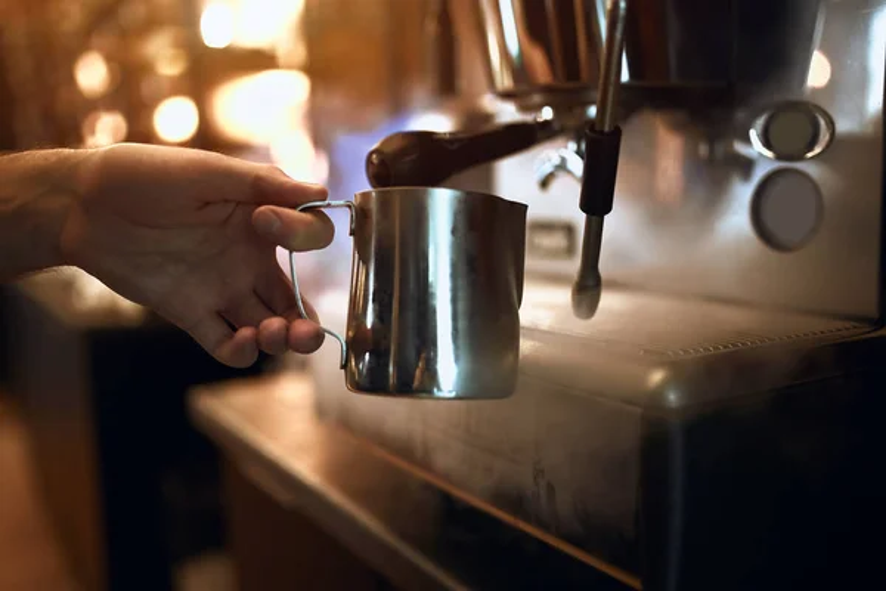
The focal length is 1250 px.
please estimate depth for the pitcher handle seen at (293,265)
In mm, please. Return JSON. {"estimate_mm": 625}
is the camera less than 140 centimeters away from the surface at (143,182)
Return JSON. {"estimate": true}
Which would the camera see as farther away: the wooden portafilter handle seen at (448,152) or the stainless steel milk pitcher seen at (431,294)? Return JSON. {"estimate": "wooden portafilter handle"}
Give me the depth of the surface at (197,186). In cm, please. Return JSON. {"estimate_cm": 66.2}
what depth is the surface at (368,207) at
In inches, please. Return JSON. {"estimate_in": 23.6}
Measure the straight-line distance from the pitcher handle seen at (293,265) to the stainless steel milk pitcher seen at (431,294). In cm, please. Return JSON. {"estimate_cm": 8.0}
